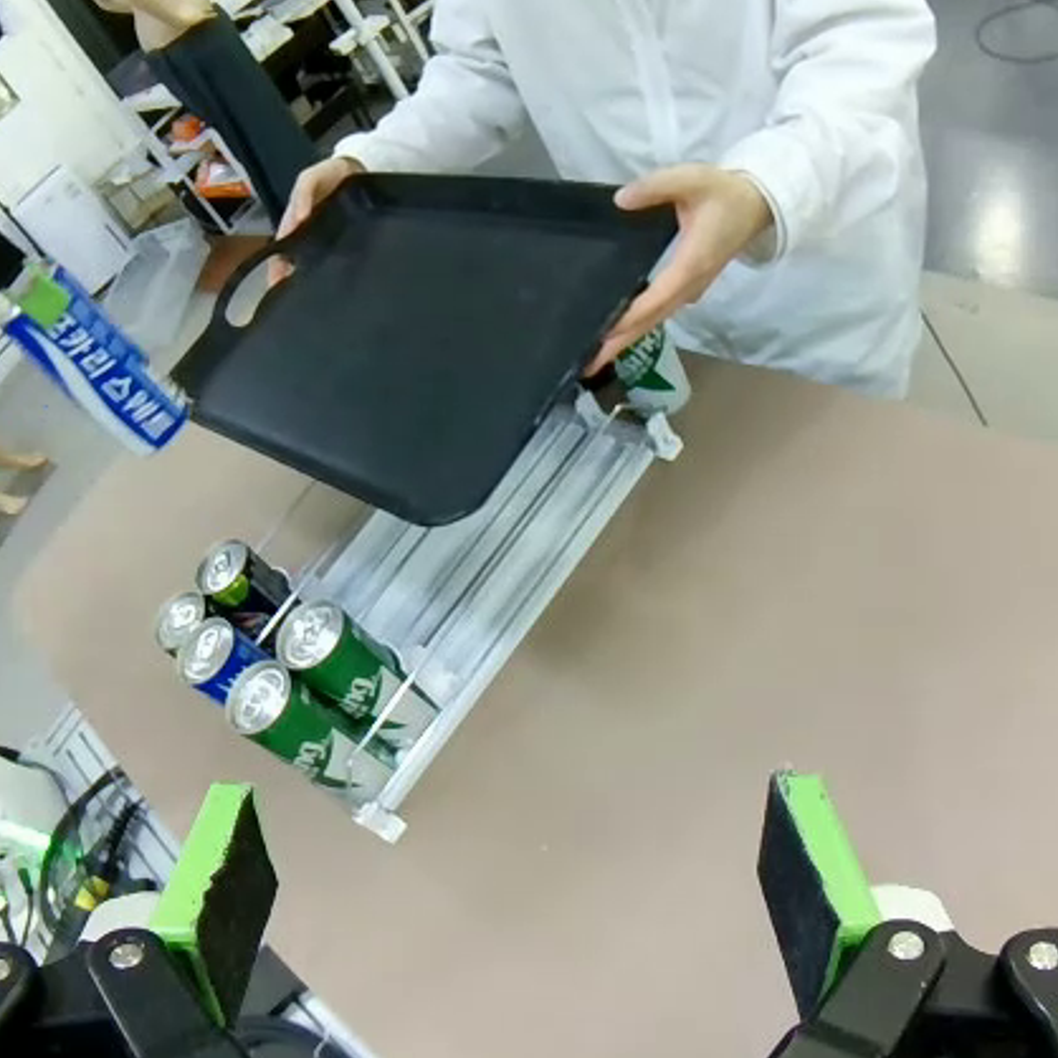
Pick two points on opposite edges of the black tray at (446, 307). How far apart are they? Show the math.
Real size: about 26.1 cm
Opposite edges: (305, 471), (507, 180)
Size in the image = sqrt((507 - 305)^2 + (471 - 180)^2) = 354 px
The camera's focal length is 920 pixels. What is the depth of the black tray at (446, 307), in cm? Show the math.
Depth = focal length * real size / size in the image = 920 * 26.1 / 354 = 67.8 cm
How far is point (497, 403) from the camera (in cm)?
57.4
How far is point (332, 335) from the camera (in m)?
0.704
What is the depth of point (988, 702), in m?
0.509
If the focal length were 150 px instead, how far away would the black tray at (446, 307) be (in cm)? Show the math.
Depth = focal length * real size / size in the image = 150 * 26.1 / 354 = 11.1 cm
